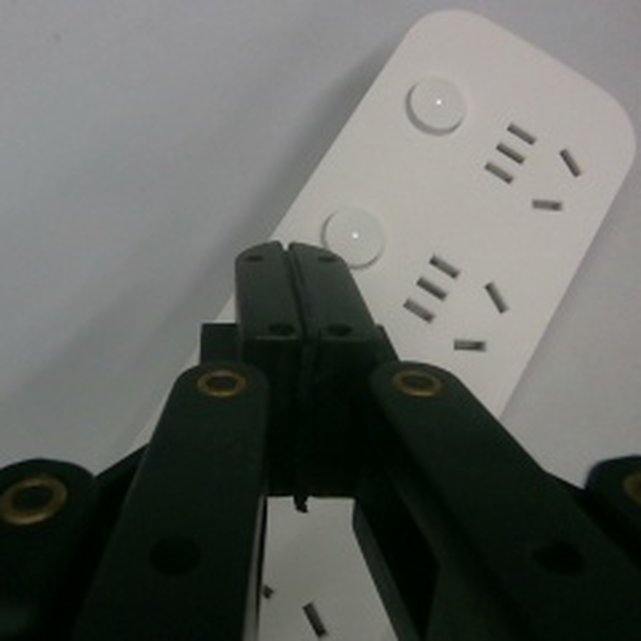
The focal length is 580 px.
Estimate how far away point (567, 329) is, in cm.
17.2
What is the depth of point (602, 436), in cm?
16.6
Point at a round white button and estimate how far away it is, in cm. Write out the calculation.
Position in the image: (436, 102)
Endpoints: (407, 105), (463, 105)
Apparent span = 463 - 407 = 56 px
Physical span ~ 1.5 cm
Depth = focal length * physical span / apparent span = 580 * 1.5 / 56 = 15.5 cm
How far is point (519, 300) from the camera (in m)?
0.141
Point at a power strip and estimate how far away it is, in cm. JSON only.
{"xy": [455, 196], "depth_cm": 14.5}
